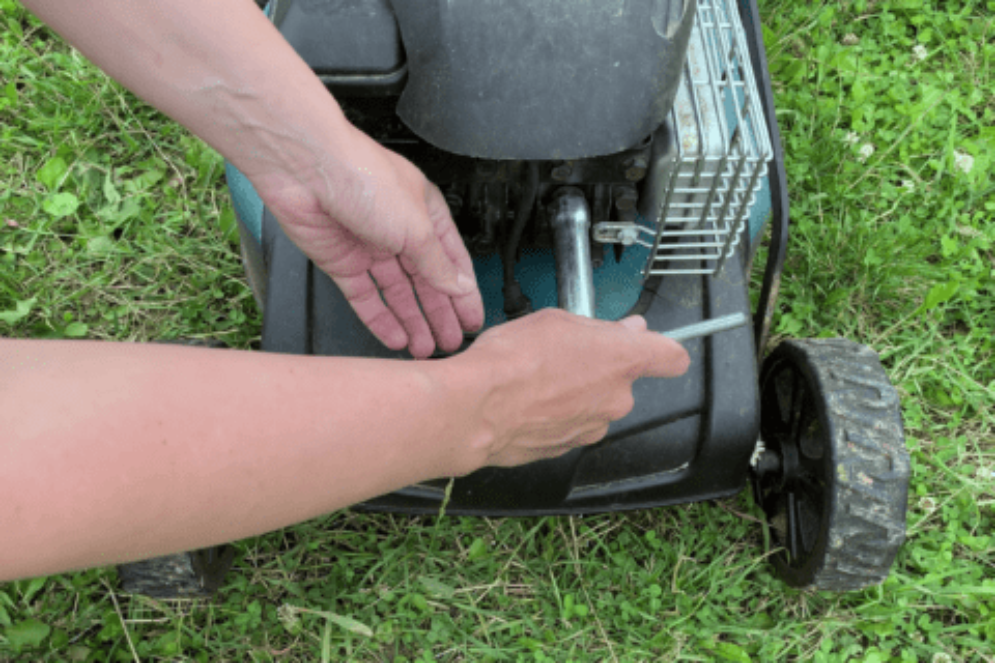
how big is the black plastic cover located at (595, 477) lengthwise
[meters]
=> 0.351m
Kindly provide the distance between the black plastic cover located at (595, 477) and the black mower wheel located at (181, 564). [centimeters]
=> 30.4cm
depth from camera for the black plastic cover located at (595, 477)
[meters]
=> 0.959m
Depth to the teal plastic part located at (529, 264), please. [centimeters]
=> 97.7cm
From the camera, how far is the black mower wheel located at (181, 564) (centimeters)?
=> 97.1cm
